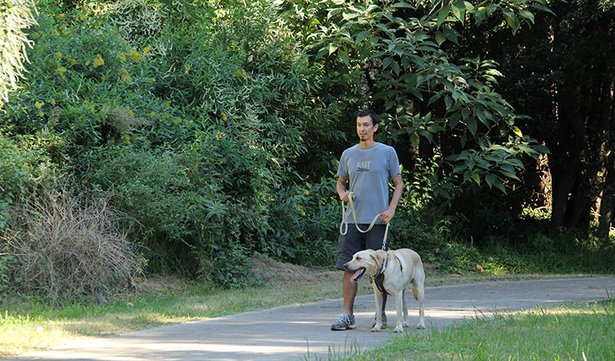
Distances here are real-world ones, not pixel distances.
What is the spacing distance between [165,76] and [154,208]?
5760mm

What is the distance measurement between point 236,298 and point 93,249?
2529mm

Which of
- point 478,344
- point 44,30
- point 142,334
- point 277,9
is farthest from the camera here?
point 277,9

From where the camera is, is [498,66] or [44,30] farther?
[498,66]

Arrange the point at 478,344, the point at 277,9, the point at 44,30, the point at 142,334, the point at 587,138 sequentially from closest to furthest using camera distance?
the point at 478,344
the point at 142,334
the point at 44,30
the point at 277,9
the point at 587,138

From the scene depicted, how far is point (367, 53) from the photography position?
97.6 ft

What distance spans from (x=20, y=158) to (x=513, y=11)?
42.7 ft

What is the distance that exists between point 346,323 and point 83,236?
4.74 m

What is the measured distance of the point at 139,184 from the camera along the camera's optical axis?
2084 cm

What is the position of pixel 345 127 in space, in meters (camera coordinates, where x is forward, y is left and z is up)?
(34.16, -0.92, 1.27)

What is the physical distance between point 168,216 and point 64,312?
5087mm

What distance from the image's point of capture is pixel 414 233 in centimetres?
3183

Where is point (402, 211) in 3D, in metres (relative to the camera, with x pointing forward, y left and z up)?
(32.81, -2.19, -0.71)

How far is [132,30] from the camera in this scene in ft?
92.8

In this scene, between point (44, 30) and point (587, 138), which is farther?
point (587, 138)

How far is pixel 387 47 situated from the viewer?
2944cm

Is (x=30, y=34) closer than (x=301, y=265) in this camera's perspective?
Yes

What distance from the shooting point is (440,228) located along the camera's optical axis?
32562 mm

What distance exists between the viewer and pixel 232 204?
84.0ft

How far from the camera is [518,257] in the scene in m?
33.4

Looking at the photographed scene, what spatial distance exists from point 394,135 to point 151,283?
33.7 feet

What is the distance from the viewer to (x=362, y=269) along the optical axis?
48.9ft

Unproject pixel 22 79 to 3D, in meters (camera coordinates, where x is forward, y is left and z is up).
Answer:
(21.58, 4.31, 1.53)
